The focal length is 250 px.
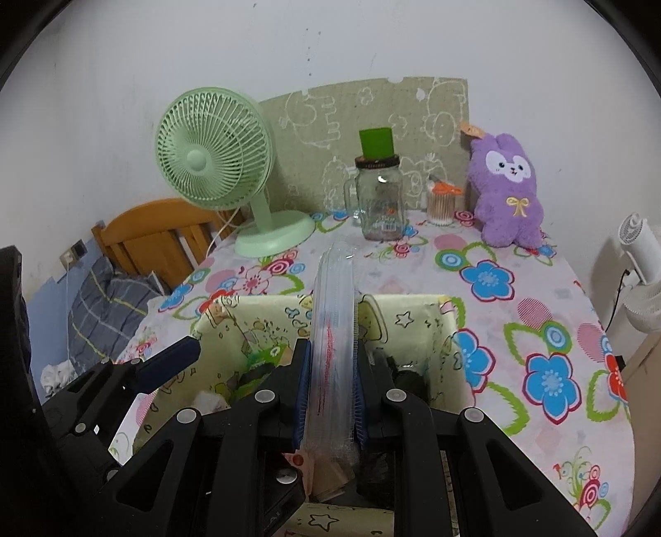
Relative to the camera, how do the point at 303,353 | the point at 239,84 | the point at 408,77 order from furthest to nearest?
the point at 239,84 > the point at 408,77 > the point at 303,353

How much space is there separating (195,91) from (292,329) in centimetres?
35.2

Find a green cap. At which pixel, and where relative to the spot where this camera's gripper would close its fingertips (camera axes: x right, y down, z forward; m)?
(376, 144), offset (0.070, -0.242, 0.204)

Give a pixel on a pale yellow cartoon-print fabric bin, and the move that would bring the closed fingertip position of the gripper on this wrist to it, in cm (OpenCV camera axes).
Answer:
(413, 306), offset (5.8, -2.0, 4.1)

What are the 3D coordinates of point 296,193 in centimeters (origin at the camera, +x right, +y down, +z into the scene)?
(-7.4, -20.7, 56.0)

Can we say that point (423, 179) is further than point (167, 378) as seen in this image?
Yes

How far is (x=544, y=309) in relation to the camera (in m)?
0.235

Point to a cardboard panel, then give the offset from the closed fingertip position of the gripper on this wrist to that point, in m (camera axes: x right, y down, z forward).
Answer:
(427, 131), offset (0.188, -0.327, 0.269)

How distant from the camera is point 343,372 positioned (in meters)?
0.102

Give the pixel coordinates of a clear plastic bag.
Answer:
[334, 331]

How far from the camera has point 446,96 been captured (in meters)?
0.341

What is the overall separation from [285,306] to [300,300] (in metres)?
0.013

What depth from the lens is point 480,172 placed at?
0.346 meters

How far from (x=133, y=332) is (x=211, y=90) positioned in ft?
2.552

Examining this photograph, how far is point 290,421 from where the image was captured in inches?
2.78

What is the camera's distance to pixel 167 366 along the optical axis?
0.118 meters

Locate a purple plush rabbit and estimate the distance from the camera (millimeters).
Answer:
(508,190), 313 millimeters

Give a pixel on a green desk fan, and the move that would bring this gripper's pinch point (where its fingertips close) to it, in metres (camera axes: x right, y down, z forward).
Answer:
[223, 165], offset (-0.152, -0.205, 0.187)

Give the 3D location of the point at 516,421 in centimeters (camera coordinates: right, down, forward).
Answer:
(16.5, 12.2, 15.3)

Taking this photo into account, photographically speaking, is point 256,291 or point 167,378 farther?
point 256,291

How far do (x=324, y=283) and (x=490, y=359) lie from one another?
0.203 metres

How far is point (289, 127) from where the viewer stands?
18.15 inches

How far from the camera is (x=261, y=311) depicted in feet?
0.653
